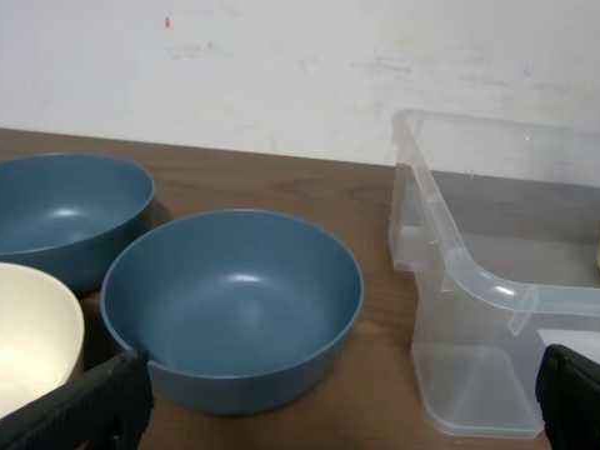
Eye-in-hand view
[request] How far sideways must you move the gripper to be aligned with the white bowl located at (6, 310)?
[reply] 21.1 cm left
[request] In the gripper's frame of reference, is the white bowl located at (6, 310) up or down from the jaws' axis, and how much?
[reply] 8.9 cm down
